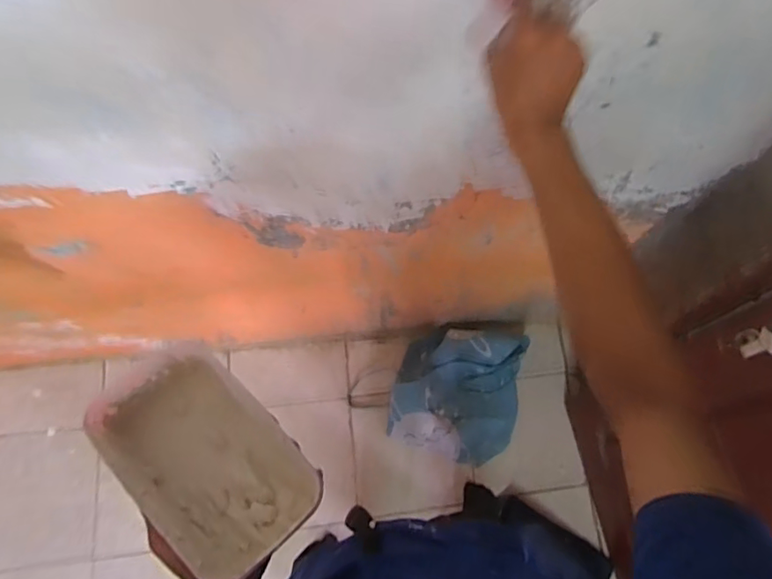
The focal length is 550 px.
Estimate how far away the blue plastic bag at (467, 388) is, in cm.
152.8
